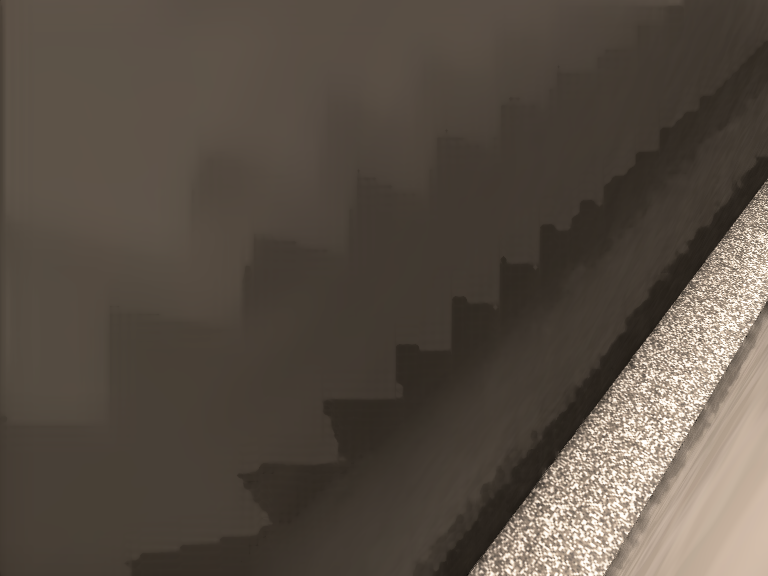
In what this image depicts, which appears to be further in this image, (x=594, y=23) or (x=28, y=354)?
(x=594, y=23)

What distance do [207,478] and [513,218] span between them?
0.855 feet

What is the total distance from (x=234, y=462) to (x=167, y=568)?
0.060m

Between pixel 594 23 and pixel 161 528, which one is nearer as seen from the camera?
pixel 161 528

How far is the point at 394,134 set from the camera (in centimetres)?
26.0

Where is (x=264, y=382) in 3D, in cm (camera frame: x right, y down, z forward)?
(-5.6, 4.4, 27.2)

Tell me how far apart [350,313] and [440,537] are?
488mm

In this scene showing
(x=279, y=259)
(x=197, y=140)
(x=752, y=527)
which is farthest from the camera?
(x=279, y=259)

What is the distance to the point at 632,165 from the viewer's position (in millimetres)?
580

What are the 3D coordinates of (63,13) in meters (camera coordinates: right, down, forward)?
(-0.077, -0.066, 0.139)

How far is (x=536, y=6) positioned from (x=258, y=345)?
0.222m

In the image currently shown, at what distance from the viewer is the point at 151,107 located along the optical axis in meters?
0.167

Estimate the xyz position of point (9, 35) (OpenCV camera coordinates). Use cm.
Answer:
(-8.6, -5.8, 13.3)

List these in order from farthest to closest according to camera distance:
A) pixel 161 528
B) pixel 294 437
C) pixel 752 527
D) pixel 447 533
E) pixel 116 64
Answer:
pixel 447 533 > pixel 294 437 > pixel 161 528 > pixel 116 64 > pixel 752 527

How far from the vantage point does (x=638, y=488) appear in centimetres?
107.1

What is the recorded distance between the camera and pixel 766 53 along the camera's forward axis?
33.34 inches

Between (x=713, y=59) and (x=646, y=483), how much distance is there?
76.6 centimetres

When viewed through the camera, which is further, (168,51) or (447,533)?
(447,533)

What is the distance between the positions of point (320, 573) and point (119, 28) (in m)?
0.408

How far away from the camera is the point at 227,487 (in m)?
0.290

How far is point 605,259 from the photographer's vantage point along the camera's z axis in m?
0.677

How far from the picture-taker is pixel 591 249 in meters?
0.609

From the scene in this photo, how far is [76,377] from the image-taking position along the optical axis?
190 mm
